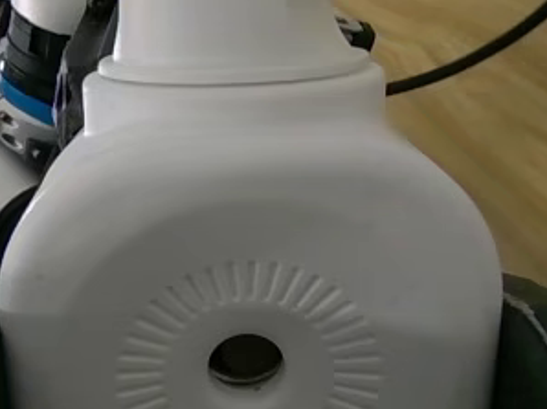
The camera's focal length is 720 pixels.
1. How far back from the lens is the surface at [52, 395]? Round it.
0.08 m
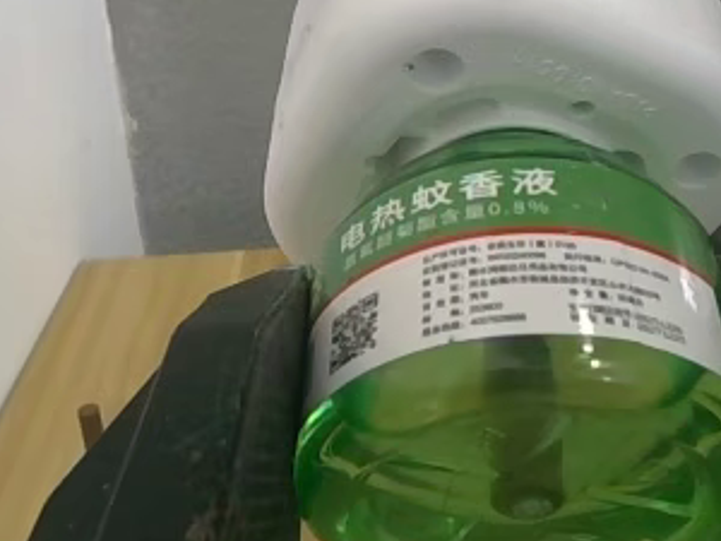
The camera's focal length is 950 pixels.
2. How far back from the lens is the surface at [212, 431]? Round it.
0.07 m
